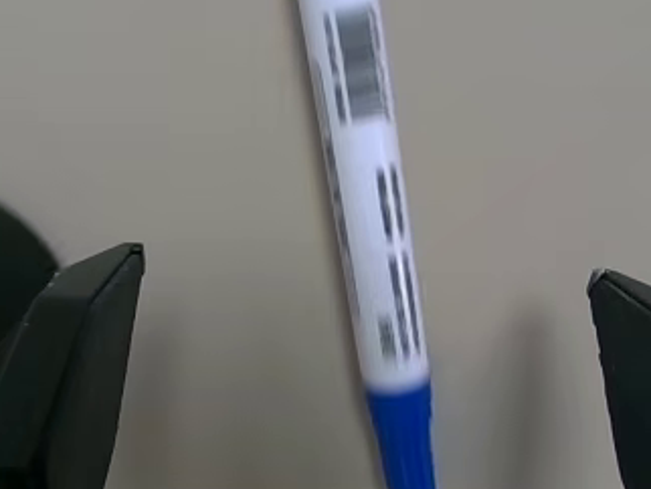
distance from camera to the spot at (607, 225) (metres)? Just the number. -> 0.154
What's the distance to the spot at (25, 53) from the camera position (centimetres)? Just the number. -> 17.0
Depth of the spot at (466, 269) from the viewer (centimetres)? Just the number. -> 16.4
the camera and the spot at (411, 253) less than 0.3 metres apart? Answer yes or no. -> Yes.
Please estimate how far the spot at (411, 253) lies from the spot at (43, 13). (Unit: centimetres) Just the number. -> 9.3
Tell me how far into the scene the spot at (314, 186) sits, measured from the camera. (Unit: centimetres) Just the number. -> 16.5
